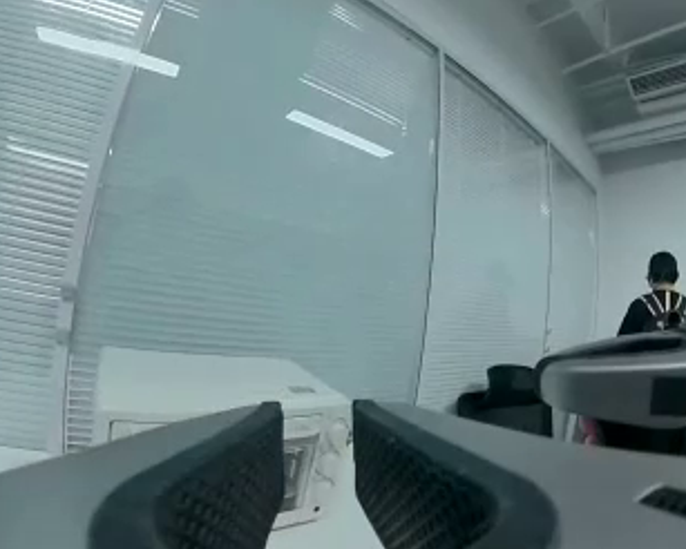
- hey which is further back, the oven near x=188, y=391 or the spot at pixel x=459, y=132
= spot at pixel x=459, y=132
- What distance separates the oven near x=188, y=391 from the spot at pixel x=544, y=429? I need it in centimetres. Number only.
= 147.0
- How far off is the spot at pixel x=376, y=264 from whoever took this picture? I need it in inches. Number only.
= 41.3
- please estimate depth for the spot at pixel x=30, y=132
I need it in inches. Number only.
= 19.8
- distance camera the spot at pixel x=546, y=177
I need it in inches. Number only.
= 73.2
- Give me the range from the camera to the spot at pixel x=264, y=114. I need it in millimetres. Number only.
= 824
